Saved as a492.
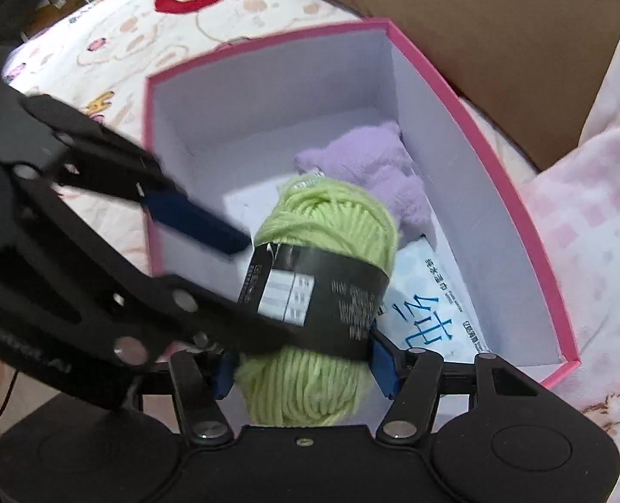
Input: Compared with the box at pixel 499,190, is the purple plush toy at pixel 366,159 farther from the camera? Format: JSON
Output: {"answer": true}
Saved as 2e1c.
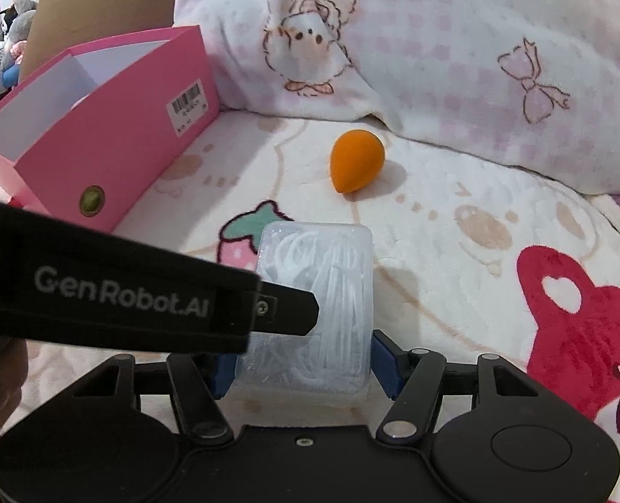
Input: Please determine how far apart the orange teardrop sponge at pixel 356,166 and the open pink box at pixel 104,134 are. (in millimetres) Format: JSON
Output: {"answer_mm": 166}
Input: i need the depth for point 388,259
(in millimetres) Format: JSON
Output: {"answer_mm": 176}
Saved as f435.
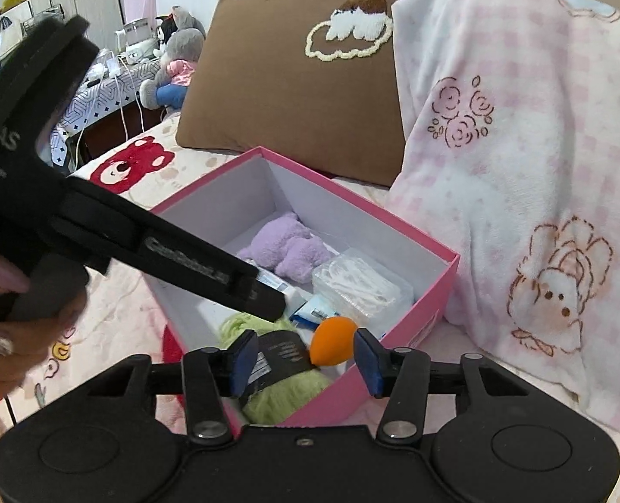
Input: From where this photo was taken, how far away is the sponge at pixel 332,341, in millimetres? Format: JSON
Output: {"answer_mm": 218}
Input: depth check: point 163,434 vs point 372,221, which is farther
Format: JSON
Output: {"answer": "point 372,221"}
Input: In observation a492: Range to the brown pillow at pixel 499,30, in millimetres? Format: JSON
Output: {"answer_mm": 180}
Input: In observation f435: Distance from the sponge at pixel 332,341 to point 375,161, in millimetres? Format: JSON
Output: {"answer_mm": 229}
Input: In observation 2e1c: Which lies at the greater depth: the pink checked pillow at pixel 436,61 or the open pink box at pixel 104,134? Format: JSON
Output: {"answer": "pink checked pillow"}
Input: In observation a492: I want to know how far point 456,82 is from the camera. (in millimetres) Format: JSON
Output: {"answer_mm": 251}
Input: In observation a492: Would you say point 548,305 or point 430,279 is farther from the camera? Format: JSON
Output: {"answer": "point 430,279"}
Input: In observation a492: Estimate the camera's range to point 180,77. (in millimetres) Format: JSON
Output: {"answer_mm": 183}
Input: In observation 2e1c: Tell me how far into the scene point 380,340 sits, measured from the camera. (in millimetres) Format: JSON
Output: {"answer_mm": 109}
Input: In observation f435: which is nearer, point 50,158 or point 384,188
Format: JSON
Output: {"answer": "point 384,188"}
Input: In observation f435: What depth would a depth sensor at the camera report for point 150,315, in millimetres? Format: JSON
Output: {"answer_mm": 318}
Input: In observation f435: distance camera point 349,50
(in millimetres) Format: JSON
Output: {"answer_mm": 321}
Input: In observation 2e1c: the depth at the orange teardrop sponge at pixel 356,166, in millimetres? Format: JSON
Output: {"answer_mm": 193}
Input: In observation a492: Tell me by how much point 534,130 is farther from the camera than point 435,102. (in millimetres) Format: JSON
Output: {"answer_mm": 27}
